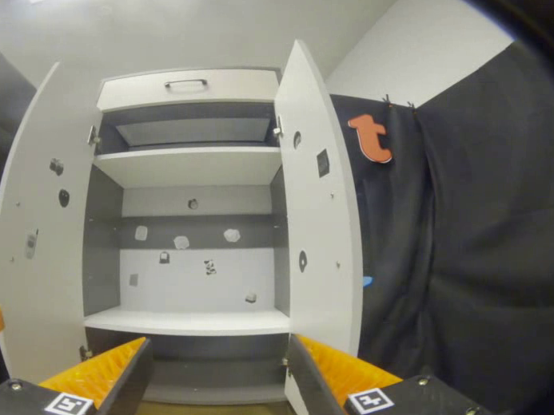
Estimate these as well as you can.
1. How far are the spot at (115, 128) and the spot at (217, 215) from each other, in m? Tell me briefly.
The spot at (115, 128) and the spot at (217, 215) sit about 0.428 m from each other.
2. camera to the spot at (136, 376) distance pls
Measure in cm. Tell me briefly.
The spot at (136, 376) sits 8.7 cm from the camera.
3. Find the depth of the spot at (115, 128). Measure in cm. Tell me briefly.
From where the picture was taken, the spot at (115, 128) is about 57.8 cm away.
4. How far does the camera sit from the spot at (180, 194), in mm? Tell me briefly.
The range from the camera to the spot at (180, 194) is 747 mm.
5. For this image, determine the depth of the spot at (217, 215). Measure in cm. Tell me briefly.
The range from the camera to the spot at (217, 215) is 76.2 cm.
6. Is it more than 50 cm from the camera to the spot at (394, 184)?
Yes
